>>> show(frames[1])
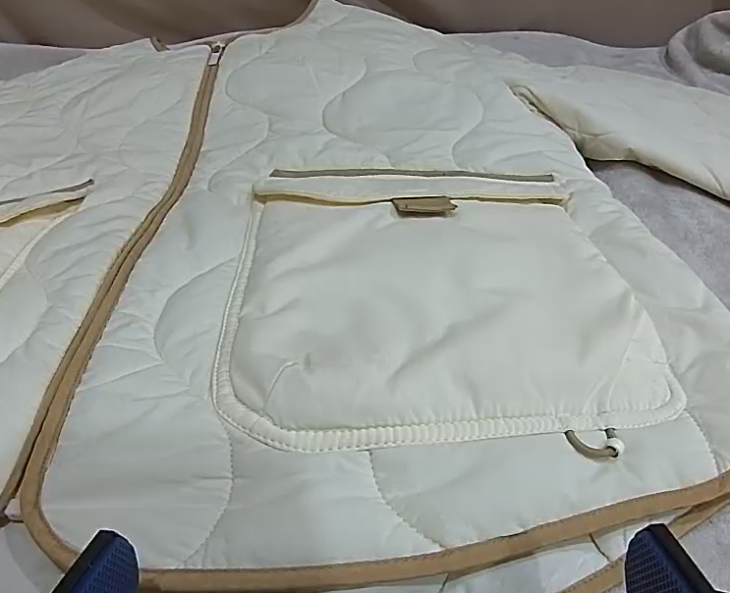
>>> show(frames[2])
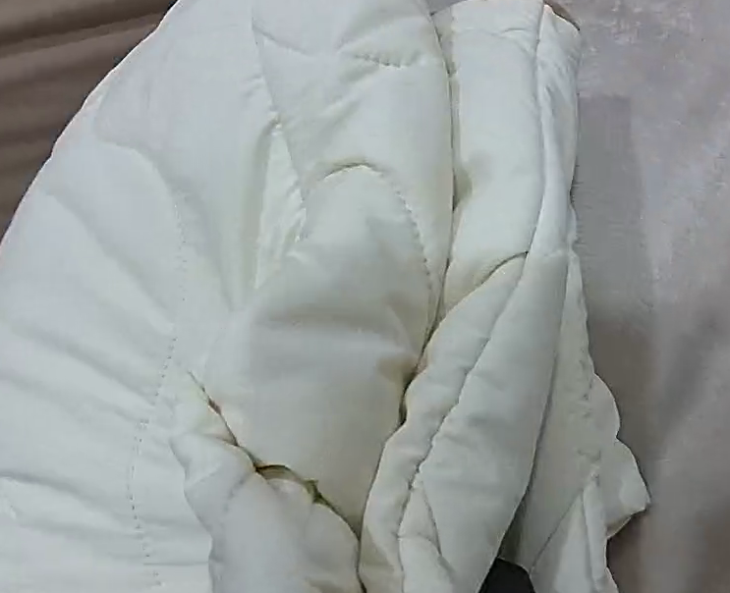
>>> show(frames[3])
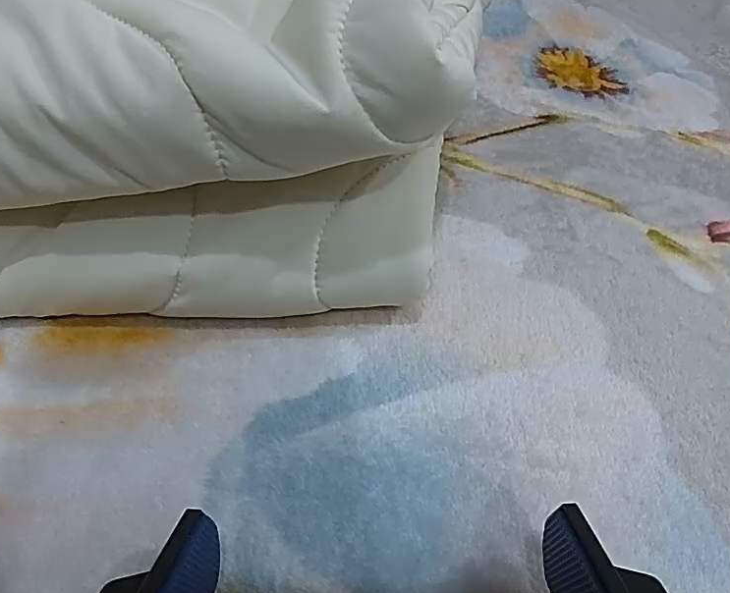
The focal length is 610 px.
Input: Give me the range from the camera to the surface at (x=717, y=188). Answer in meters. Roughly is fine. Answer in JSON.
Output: {"value_m": 0.23}
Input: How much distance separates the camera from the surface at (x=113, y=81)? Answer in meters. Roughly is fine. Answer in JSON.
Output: {"value_m": 0.12}
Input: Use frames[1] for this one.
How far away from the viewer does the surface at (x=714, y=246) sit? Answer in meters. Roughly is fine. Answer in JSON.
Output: {"value_m": 0.31}
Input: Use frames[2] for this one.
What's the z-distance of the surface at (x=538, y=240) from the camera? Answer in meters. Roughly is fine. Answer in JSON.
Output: {"value_m": 0.10}
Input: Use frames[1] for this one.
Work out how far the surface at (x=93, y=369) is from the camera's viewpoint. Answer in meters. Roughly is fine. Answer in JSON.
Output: {"value_m": 0.19}
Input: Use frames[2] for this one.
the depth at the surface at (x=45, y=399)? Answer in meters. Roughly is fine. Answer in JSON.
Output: {"value_m": 0.14}
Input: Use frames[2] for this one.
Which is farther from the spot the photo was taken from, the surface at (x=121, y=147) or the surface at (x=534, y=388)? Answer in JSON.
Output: {"value": "surface at (x=121, y=147)"}
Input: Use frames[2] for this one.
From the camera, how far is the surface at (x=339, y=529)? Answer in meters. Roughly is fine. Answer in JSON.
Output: {"value_m": 0.08}
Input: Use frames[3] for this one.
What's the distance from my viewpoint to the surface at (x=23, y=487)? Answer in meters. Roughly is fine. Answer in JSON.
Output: {"value_m": 0.12}
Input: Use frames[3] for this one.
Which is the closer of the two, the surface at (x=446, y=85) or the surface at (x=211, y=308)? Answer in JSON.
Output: {"value": "surface at (x=446, y=85)"}
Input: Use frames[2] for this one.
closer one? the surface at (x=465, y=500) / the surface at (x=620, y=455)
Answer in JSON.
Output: {"value": "surface at (x=465, y=500)"}
